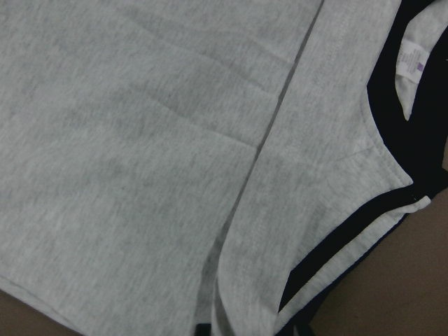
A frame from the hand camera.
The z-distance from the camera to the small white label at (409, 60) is 22 centimeters.
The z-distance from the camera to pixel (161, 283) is 19 centimeters.
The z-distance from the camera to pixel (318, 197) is 20 centimeters.
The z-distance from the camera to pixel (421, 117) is 21 centimeters.
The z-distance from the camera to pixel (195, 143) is 21 centimeters.
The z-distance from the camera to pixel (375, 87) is 22 centimeters.
